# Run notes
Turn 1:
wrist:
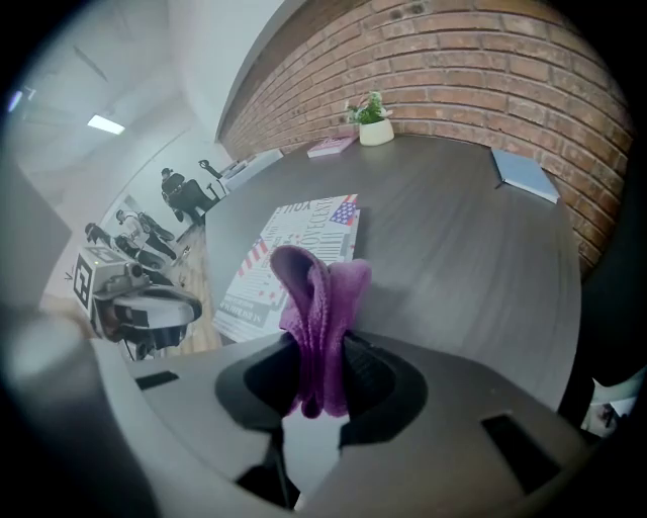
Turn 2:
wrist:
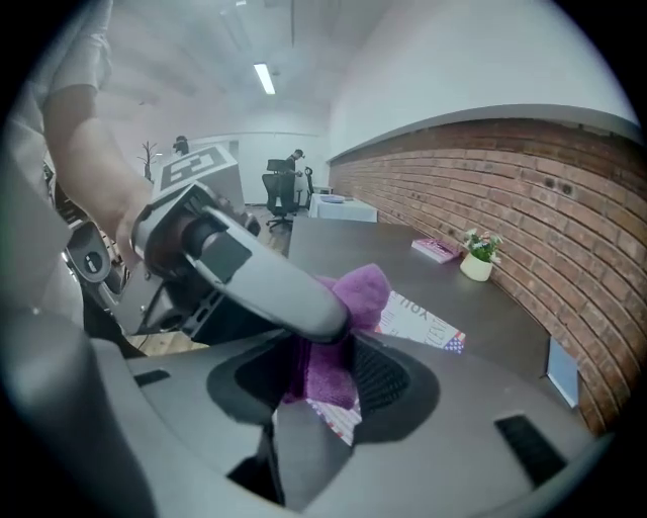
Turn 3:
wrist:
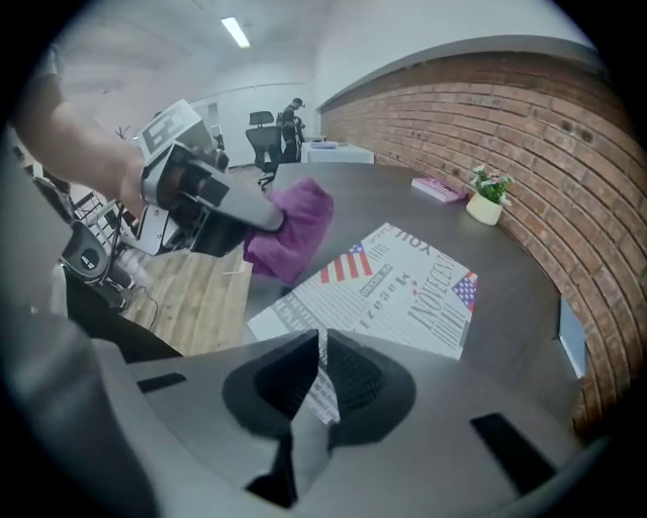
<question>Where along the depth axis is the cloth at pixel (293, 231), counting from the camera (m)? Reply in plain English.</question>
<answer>Estimated at 0.14 meters.</answer>
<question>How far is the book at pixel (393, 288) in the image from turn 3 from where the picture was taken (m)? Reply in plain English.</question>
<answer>0.16 meters, roughly.</answer>
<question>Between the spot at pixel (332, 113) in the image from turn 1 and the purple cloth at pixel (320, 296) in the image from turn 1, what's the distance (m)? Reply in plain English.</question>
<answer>Approximately 0.90 meters.</answer>
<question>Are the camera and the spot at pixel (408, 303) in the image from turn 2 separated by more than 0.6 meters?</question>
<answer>no</answer>
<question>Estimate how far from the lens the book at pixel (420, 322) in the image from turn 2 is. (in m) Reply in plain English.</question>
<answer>It's roughly 0.23 meters from the lens.</answer>
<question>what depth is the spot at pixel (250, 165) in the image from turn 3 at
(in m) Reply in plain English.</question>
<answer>That's 3.33 meters.</answer>
